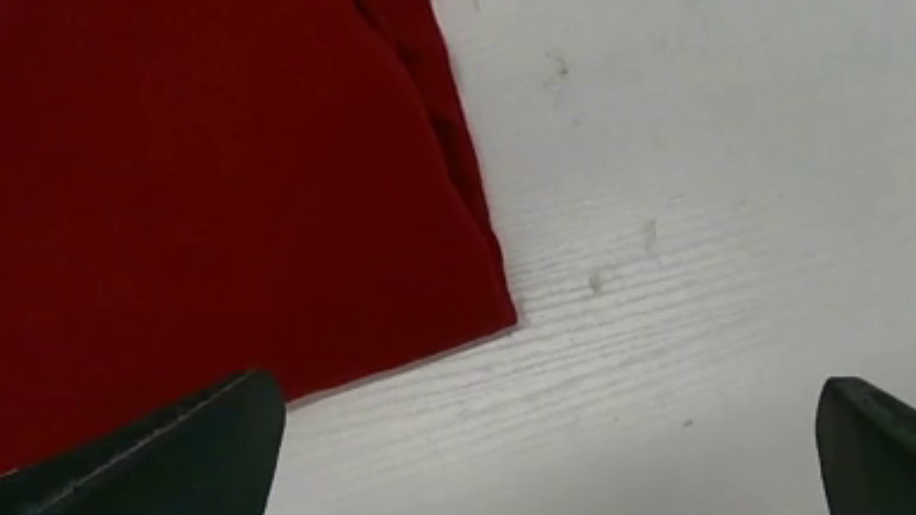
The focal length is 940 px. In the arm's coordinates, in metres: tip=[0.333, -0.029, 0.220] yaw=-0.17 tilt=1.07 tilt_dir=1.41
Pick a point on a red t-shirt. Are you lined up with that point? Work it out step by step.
Red t-shirt: pixel (149, 141)
Spot straight below the gripper: (571, 433)
Error right in the picture ≈ -0.149 m
Error up in the picture ≈ 0.099 m
Picture right, in the arm's axes = (cos(yaw), sin(yaw)) = (cos(-0.17), sin(-0.17)) = (0.986, -0.169)
Picture up, in the arm's axes = (-sin(yaw), cos(yaw)) = (0.169, 0.986)
Move = error right × picture right + error up × picture up = -0.149 × (0.986, -0.169) + 0.099 × (0.169, 0.986) = (-0.130, 0.123) m
Target = tip + move = (0.333, -0.029) + (-0.130, 0.123) = (0.203, 0.094) m
Distance to move = √((-0.130)² + 0.123²) = 0.179 m
Lined up (within 0.02 m)? 0.179 ≥ 0.02, so no
